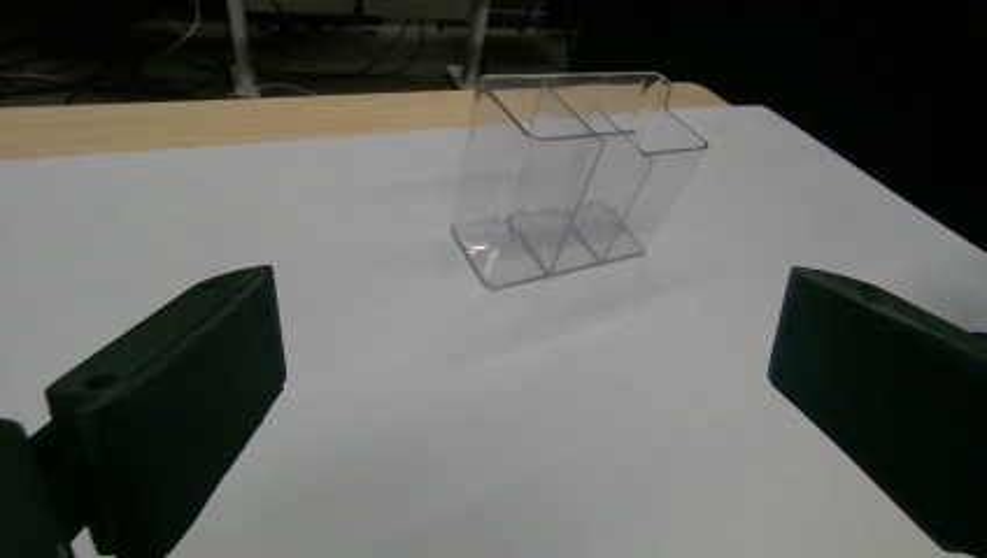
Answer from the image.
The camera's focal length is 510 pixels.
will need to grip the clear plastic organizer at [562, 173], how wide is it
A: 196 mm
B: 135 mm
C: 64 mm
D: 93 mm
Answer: B
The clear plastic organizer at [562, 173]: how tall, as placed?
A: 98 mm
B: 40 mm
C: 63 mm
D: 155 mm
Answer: A
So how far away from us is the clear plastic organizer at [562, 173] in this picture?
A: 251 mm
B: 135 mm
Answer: A
